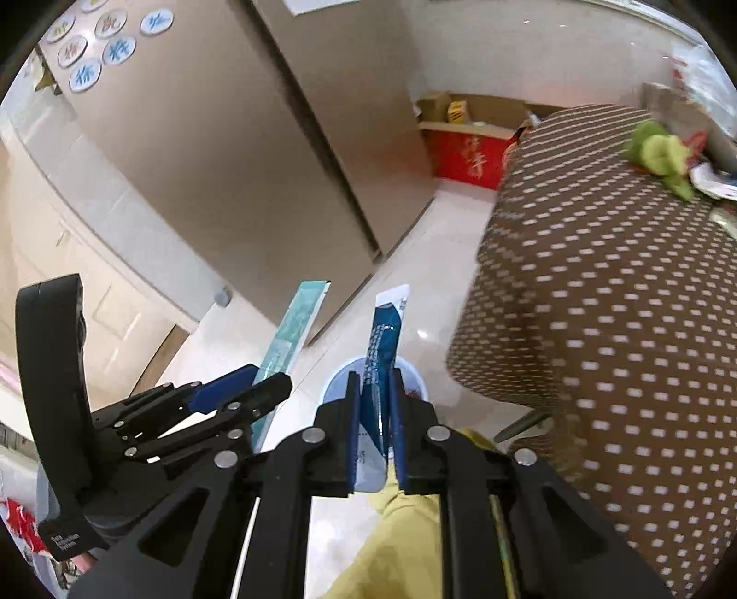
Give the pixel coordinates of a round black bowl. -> No round black bowl in view, so I can't say.
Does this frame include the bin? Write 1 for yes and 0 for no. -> 1
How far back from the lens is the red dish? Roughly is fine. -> I don't see any red dish in this image.
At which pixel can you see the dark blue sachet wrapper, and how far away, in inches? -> (385,341), 5 inches
